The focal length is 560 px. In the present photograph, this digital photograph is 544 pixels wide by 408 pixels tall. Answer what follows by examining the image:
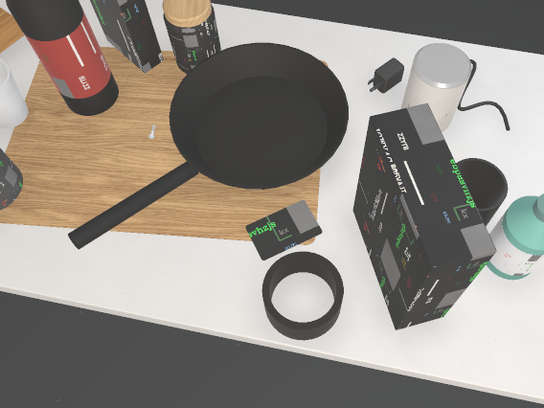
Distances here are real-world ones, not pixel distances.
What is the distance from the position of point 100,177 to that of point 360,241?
35.9 centimetres

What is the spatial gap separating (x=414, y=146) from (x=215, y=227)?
302 mm

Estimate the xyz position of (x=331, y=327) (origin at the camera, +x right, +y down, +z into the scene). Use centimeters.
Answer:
(7.1, 14.6, 66.4)

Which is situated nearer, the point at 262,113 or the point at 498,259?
the point at 498,259

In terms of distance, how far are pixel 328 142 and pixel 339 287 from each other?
223 millimetres

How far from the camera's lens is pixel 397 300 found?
2.007ft

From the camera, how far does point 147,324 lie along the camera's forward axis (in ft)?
4.30

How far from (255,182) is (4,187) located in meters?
0.31

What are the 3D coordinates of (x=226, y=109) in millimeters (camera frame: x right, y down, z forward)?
(-65, -135, 809)

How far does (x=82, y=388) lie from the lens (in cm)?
125.4

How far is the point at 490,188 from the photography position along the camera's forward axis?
663mm

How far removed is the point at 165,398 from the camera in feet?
4.05

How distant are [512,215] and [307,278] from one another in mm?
251

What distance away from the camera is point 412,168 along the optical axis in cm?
51.7

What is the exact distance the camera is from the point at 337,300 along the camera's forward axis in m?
0.63

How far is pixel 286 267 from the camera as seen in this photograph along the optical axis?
0.67 metres

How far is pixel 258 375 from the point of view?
1.25 meters

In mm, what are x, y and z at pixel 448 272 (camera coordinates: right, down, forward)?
(158, 61, 496)

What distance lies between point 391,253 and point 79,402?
923 mm
